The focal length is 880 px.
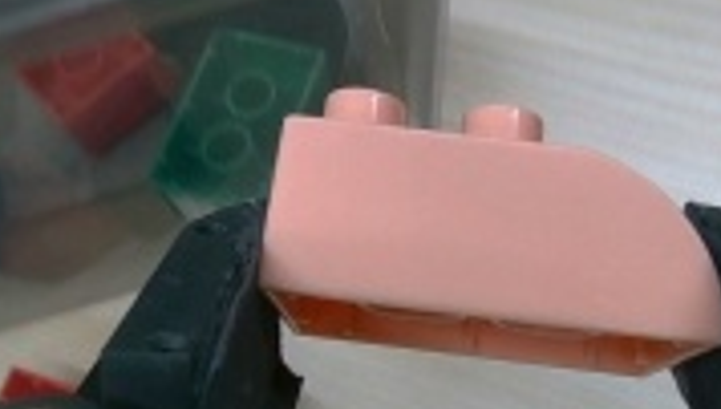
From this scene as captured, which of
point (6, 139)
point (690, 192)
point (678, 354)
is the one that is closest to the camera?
point (678, 354)

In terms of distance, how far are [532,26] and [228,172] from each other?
0.117m

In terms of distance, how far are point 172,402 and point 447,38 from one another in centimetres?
20.8

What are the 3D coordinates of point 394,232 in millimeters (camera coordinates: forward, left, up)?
(94, -4, -3)

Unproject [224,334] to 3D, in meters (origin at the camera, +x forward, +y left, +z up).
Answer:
(0.078, 0.012, -0.011)

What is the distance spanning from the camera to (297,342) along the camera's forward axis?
229mm

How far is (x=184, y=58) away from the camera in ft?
0.481

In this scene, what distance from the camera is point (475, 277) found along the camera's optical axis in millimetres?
92

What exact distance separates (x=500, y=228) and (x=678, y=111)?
170 mm

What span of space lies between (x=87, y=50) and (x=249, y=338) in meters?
0.069

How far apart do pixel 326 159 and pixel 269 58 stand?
0.204 feet

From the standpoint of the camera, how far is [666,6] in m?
0.259

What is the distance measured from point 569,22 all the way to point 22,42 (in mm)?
181

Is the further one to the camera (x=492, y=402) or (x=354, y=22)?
(x=492, y=402)

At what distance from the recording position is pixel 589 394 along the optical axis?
0.697 ft

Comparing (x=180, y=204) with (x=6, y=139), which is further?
(x=180, y=204)

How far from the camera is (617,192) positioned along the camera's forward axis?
9.5 centimetres

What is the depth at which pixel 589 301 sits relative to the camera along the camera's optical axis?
0.296 ft

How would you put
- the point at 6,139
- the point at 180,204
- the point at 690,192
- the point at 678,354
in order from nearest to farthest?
the point at 678,354 → the point at 6,139 → the point at 180,204 → the point at 690,192

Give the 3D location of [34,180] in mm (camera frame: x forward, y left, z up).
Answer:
(167, 60, 5)

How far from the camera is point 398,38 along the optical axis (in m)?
0.170

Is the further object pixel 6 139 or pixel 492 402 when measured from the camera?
pixel 492 402

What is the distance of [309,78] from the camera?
16.7 centimetres
